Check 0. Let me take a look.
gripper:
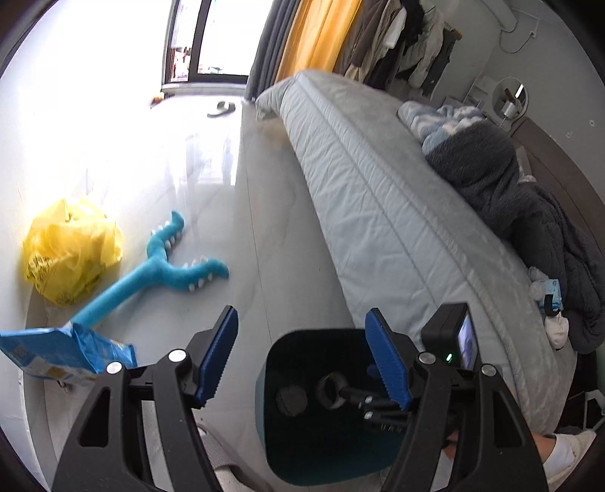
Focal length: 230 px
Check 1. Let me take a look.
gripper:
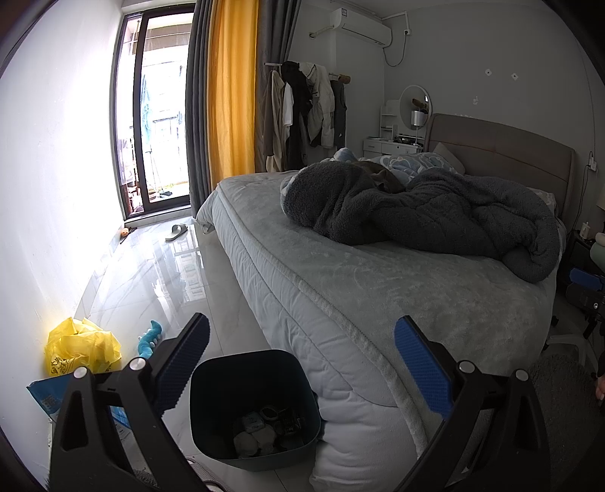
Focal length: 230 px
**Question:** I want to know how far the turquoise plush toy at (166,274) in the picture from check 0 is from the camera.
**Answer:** 52.2 cm

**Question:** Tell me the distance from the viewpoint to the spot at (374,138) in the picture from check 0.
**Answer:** 42.6 cm

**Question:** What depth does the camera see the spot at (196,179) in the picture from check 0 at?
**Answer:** 81.7 cm

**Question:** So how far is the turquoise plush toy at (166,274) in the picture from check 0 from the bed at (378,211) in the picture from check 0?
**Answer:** 51.3 cm

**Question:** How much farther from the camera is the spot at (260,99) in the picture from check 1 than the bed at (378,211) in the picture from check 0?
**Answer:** 126.6 cm

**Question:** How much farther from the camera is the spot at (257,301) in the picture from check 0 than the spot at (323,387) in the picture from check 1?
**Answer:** 28.8 cm

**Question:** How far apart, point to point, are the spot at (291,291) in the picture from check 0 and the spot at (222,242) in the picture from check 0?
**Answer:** 25.7 cm

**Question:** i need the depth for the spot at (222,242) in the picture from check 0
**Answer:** 68.0 cm

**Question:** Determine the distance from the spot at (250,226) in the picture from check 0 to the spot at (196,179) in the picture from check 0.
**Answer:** 31.9 cm

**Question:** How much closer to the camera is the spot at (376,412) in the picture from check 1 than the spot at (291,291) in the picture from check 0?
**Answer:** 42.9 cm

